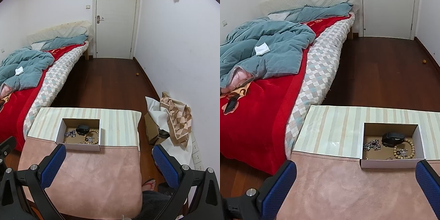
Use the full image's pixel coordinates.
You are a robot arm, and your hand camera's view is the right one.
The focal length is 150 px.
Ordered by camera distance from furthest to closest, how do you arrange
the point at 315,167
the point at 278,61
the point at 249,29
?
the point at 249,29
the point at 278,61
the point at 315,167

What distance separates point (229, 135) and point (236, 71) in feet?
1.276

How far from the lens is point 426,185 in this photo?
76 mm

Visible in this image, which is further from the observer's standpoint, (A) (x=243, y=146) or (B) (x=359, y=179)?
(A) (x=243, y=146)

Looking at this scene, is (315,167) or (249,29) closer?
(315,167)

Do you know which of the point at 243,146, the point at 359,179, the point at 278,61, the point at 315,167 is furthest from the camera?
the point at 278,61

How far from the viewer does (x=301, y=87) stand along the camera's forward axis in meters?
0.672

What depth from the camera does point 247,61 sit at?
75.2 cm

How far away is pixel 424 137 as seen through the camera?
43.3cm

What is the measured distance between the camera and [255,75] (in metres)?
0.763

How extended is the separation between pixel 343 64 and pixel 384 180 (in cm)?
148.5

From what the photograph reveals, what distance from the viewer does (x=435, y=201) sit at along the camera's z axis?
0.198 ft

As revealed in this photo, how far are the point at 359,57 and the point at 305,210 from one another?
1.759 m

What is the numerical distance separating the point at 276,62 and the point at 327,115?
42.7cm

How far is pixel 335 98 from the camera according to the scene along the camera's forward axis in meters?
1.290

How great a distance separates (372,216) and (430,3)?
2.243m

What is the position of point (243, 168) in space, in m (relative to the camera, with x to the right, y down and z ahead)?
(-0.710, 0.437, 0.960)

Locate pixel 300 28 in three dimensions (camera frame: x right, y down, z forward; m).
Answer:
(-0.235, -0.593, 0.942)

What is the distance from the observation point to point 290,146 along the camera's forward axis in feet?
1.657

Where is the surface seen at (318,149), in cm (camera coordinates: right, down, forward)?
(-4.1, 13.3, 48.1)

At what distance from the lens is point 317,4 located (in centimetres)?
179.3

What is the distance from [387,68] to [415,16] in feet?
4.146

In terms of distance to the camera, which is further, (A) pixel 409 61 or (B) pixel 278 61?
(A) pixel 409 61
